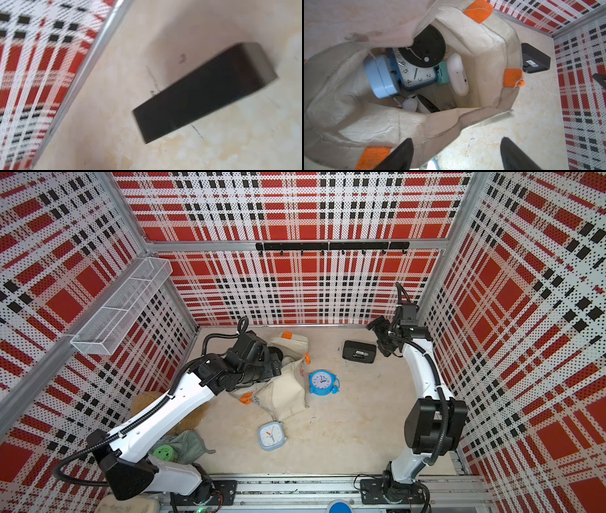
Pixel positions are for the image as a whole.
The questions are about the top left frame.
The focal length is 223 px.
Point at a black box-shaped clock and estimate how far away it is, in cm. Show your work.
Position in the image: (203, 91)
Edges: (192, 70), (212, 112)
Span in the image = sqrt((212 - 192)**2 + (112 - 70)**2) = 47 px
True span ~ 4.1 cm
Depth = focal length * true span / span in the image = 223 * 4.1 / 47 = 19.5 cm
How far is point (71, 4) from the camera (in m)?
0.42
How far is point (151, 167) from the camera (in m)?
0.40
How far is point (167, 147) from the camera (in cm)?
36.4
